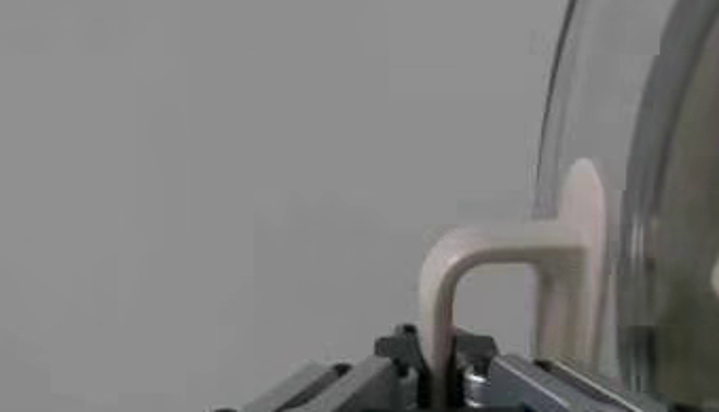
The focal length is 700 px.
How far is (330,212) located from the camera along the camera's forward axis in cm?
51.2

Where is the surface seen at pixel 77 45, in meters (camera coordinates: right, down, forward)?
(-0.201, -0.115, 0.503)

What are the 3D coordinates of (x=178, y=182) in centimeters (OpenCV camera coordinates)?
(-13.2, -1.8, 51.7)

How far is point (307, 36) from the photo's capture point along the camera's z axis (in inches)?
19.22

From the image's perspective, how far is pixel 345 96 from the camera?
1.622ft

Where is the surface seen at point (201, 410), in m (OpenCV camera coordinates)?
(-0.122, 0.159, 0.552)

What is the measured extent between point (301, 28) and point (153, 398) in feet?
1.004

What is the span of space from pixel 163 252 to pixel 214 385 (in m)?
0.111

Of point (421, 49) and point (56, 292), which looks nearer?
point (421, 49)

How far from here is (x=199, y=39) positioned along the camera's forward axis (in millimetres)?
494

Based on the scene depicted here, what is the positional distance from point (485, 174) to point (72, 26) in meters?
0.313

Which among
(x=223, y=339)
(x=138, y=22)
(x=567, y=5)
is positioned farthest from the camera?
(x=223, y=339)

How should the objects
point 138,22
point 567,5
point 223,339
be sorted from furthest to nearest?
point 223,339 > point 138,22 > point 567,5

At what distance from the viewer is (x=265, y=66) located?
49.5cm

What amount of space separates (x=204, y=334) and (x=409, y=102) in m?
0.235

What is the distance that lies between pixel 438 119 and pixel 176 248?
217mm

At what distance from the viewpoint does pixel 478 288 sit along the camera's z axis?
51.5 cm

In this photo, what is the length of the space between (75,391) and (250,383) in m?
0.139

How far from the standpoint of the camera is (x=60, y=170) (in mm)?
522

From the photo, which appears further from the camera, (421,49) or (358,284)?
(358,284)

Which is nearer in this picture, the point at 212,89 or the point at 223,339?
the point at 212,89

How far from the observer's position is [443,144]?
49.6cm

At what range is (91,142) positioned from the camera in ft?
1.692
